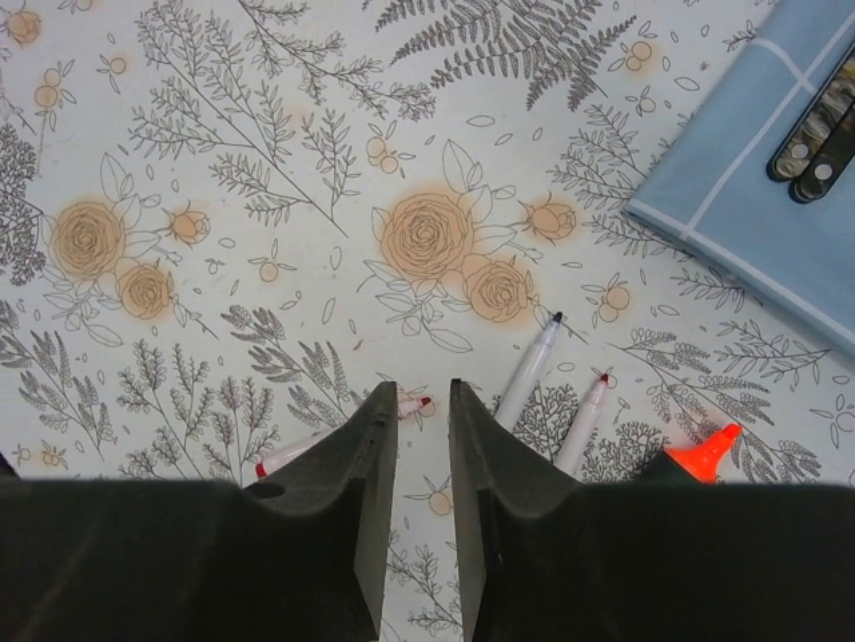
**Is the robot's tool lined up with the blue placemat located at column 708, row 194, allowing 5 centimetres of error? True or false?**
false

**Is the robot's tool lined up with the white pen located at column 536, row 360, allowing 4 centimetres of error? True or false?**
false

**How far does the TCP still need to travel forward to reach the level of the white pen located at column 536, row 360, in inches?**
2 inches

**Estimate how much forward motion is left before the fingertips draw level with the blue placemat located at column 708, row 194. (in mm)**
101 millimetres

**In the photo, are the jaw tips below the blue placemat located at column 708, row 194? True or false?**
true

